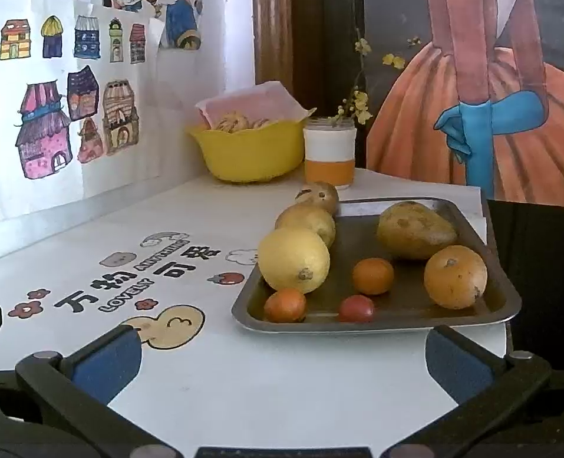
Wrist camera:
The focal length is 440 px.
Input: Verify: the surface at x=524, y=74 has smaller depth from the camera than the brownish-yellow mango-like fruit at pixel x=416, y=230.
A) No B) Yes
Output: A)
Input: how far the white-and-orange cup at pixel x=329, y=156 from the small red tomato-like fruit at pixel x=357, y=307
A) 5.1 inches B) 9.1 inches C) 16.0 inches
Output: C)
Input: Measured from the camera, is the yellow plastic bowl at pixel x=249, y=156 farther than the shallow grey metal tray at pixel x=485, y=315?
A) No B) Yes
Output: B)
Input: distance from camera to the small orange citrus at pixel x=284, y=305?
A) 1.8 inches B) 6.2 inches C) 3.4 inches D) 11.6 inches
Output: D)
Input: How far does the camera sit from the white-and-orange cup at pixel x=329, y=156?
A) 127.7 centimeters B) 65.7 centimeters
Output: B)
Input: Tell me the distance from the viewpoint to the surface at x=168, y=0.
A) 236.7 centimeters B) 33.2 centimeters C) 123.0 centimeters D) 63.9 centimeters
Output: D)
